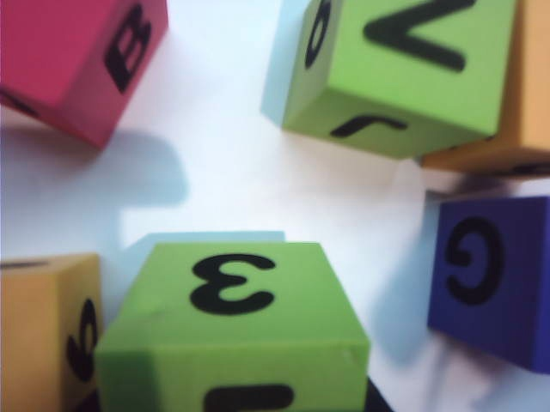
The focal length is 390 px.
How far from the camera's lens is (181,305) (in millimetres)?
82

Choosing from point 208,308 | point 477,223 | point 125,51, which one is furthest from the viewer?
point 477,223

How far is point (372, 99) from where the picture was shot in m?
0.101

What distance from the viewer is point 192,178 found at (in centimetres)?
13.8

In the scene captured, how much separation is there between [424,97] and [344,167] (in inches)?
2.04

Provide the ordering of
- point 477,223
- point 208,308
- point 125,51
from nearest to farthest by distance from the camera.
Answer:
1. point 208,308
2. point 125,51
3. point 477,223

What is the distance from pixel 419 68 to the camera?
10.4 cm

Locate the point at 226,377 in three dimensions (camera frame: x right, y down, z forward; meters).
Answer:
(-0.010, 0.031, 0.071)

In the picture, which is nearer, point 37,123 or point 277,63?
point 37,123

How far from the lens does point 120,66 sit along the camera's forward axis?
109 millimetres

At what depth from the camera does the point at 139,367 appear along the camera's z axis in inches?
2.70

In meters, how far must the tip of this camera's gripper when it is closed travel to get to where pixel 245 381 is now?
0.024

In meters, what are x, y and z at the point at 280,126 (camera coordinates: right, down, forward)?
(-0.001, -0.030, 0.147)

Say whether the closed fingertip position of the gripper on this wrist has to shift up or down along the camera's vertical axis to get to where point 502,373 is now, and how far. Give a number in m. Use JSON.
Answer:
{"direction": "down", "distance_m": 0.033}

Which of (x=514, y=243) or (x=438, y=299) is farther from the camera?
(x=438, y=299)

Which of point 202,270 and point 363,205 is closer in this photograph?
point 202,270

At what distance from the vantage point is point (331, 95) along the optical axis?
0.103 meters

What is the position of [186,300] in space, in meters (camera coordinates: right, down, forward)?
(-0.021, 0.020, 0.084)

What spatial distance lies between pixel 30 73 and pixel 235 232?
0.078 metres

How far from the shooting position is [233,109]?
0.143m

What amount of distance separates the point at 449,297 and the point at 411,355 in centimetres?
2.9

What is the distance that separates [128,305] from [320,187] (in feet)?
0.285

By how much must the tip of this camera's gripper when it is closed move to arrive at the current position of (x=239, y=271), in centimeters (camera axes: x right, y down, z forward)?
(-0.2, -2.2, 0.3)

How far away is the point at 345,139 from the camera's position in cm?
14.2

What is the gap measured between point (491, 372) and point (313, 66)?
0.473 feet

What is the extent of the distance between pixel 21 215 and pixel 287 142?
92 millimetres

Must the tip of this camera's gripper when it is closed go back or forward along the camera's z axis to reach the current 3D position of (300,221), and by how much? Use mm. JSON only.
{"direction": "forward", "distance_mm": 52}
